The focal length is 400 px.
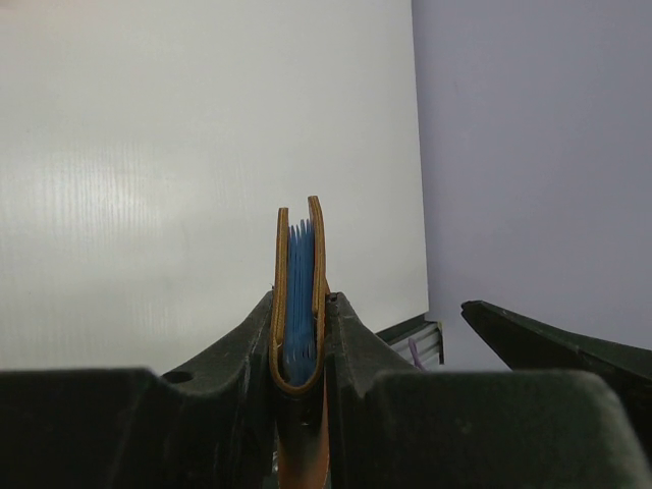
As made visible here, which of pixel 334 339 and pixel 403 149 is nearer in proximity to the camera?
pixel 334 339

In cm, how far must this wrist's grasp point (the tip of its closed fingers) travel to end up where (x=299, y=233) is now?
3.0

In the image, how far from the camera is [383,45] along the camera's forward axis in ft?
2.36

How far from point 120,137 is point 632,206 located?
725mm

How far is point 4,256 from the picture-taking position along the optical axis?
0.29 metres

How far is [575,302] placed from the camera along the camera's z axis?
0.69 m

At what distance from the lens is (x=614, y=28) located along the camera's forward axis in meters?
0.63

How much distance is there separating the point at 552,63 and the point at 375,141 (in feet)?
1.11

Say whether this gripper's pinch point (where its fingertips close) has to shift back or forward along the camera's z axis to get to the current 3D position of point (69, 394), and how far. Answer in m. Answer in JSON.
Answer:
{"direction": "back", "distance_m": 0.117}

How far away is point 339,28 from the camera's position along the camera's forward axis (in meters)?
0.62

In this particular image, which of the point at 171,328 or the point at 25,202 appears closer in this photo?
the point at 25,202

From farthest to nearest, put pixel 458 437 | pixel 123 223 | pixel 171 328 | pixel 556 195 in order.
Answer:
pixel 556 195
pixel 171 328
pixel 123 223
pixel 458 437

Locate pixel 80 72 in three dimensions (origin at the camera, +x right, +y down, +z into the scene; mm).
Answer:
(-207, -147, 329)

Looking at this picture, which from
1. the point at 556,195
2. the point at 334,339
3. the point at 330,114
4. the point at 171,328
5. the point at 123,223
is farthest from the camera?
the point at 556,195

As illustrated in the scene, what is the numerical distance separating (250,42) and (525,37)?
0.53 meters

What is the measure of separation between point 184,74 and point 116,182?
138 millimetres

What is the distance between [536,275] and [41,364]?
73.2cm

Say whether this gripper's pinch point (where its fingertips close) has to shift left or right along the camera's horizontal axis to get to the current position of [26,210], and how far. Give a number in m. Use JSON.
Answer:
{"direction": "left", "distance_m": 0.221}

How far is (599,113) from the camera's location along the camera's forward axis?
64.9 cm

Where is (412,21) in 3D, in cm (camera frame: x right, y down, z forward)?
(17.1, -46.7, 81.2)

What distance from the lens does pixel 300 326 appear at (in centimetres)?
10.6

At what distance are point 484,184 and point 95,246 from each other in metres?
0.68

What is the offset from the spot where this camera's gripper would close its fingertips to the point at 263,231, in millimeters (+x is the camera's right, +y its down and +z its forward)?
(-73, -40, 334)

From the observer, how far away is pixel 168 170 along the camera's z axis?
0.39 metres

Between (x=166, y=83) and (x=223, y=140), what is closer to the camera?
(x=166, y=83)

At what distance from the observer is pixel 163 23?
1.272 feet

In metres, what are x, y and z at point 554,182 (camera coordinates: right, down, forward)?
(0.397, -0.117, 0.696)
